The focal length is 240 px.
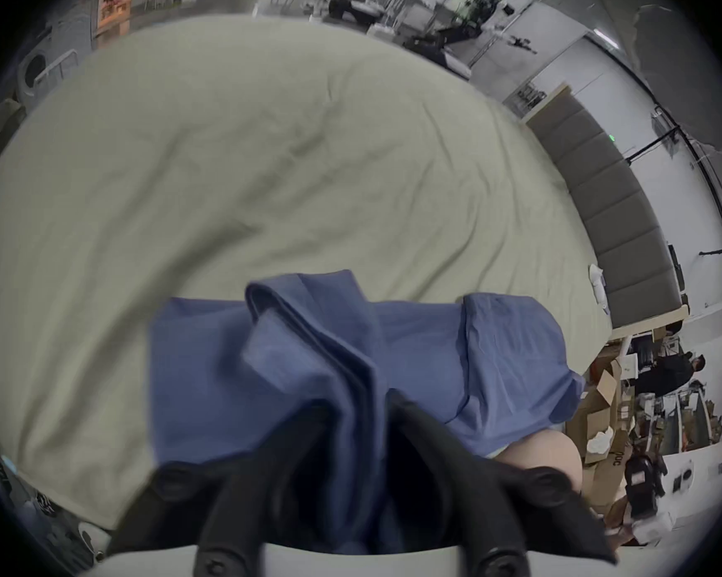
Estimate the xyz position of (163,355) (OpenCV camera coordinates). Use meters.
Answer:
(-0.114, 0.038, 0.103)

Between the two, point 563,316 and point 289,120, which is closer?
point 289,120

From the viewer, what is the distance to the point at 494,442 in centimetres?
15.9

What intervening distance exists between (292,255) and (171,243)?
100mm

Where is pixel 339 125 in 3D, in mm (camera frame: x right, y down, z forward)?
(-28, -208, 255)

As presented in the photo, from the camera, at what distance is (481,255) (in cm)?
27.6

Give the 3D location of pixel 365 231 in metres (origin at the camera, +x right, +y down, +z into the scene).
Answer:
(0.004, -0.053, 0.215)

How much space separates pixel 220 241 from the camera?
16.0 cm

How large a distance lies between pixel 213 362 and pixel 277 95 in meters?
0.327

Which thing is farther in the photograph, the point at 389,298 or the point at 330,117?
the point at 330,117

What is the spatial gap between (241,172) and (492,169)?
44.6 centimetres

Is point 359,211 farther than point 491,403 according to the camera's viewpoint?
Yes

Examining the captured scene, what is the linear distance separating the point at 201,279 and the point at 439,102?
23.32 inches

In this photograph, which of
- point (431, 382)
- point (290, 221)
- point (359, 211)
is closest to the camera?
point (431, 382)

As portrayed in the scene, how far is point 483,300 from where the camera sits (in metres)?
0.202

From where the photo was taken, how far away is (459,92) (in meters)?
0.536

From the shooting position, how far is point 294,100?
0.794 ft

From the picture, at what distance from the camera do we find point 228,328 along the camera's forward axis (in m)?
0.125

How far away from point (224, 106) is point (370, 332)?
0.307m

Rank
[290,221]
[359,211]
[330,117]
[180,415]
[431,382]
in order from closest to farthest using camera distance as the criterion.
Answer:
1. [180,415]
2. [431,382]
3. [290,221]
4. [359,211]
5. [330,117]

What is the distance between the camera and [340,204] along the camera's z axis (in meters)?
0.214

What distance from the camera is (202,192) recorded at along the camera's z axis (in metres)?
0.164

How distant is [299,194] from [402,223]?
0.107m
